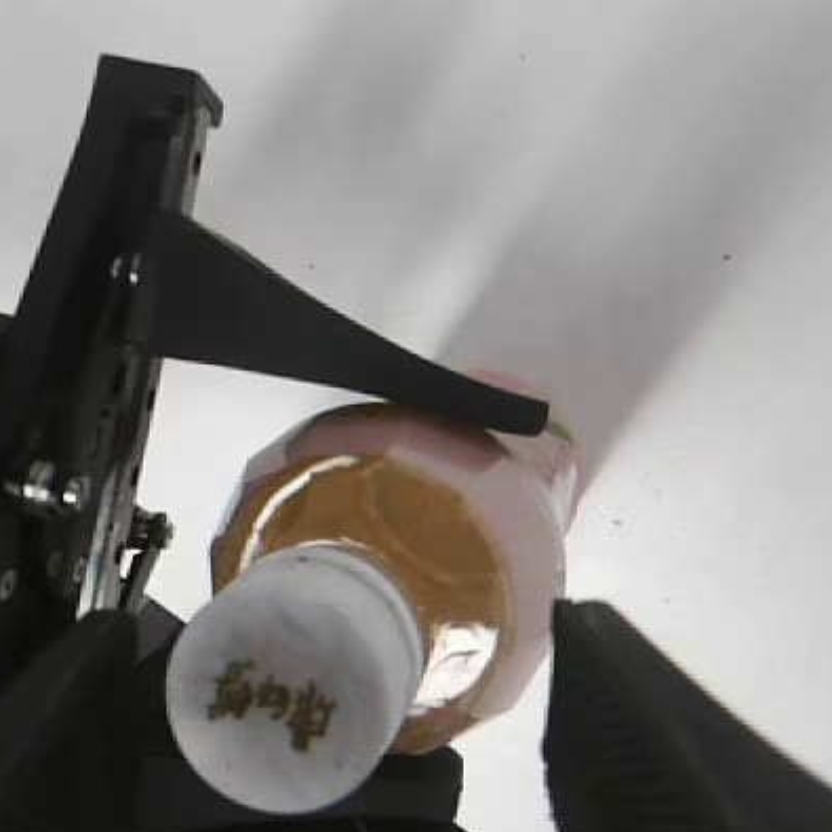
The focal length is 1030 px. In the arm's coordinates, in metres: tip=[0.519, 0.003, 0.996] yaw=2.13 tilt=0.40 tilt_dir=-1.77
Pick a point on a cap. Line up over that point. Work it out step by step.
Cap: at (293, 675)
Spot straight below the gripper: (347, 680)
Gap right in the image ≈ -0.006 m
Gap up in the image ≈ 0.000 m
Image right, in the arm's axes = (cos(yaw), sin(yaw)) = (cos(2.13), sin(2.13)) = (-0.531, 0.848)
Image up, in the arm's axes = (-sin(yaw), cos(yaw)) = (-0.848, -0.531)
Move = gap right × image right + gap up × image up = -0.006 × (-0.531, 0.848) + 0.000 × (-0.848, -0.531) = (0.003, -0.005) m
New position = tip + move = (0.519, 0.003) + (0.003, -0.005) = (0.522, -0.002) m
Distance to move = √(0.003² + (-0.005)²) = 0.006 m
Already lined up (within 0.02 m)? 0.006 < 0.02, so yes
